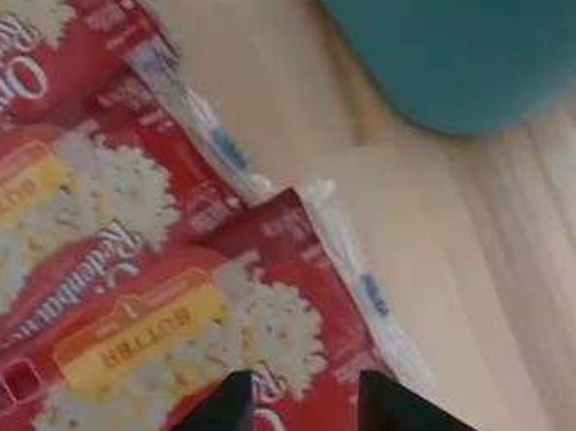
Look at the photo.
To point right at the red popcorn bag at (90, 190), I need to shift 7.7cm to the left and 1.9cm up.
The red popcorn bag at (90, 190) has a depth from the camera of 21.5cm.
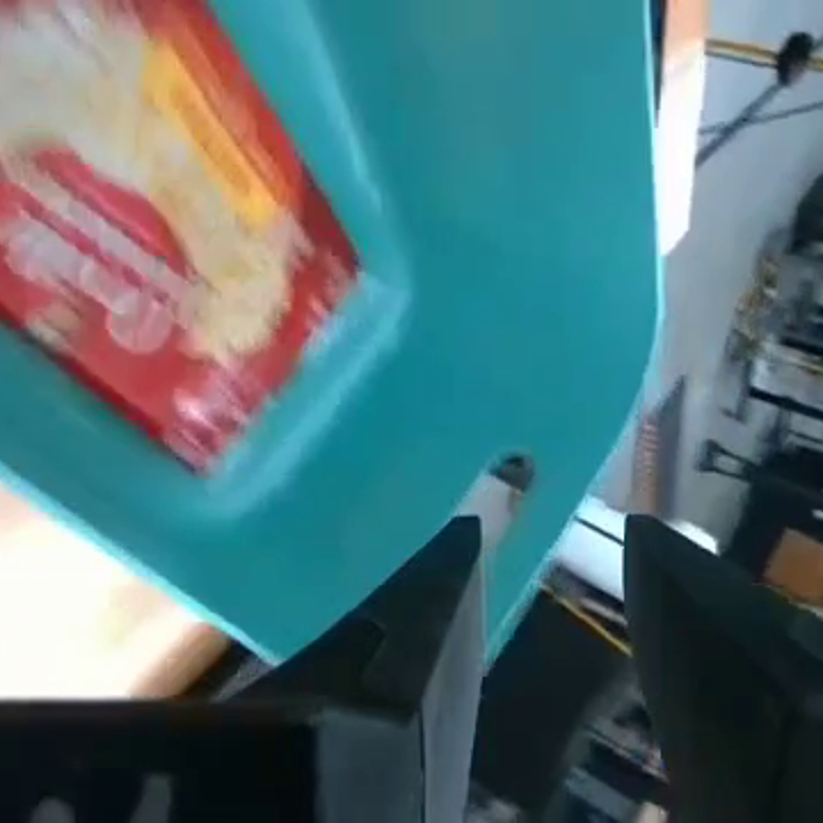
To point right at the popcorn bag at (46, 136), I need to shift 12.0cm to the left and 5.7cm up.
The popcorn bag at (46, 136) has a depth from the camera of 18.0cm.
